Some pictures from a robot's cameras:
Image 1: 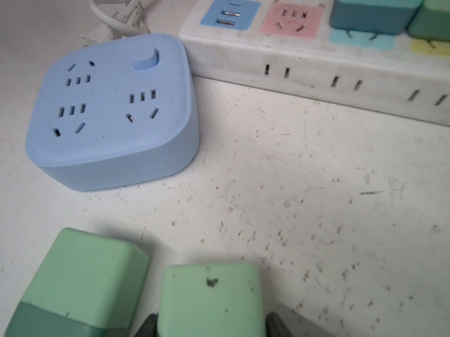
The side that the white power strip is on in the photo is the right.
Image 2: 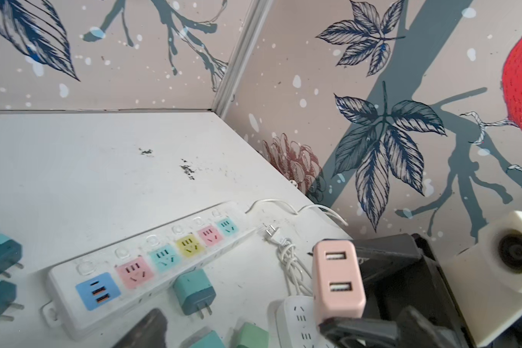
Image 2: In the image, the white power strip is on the left.
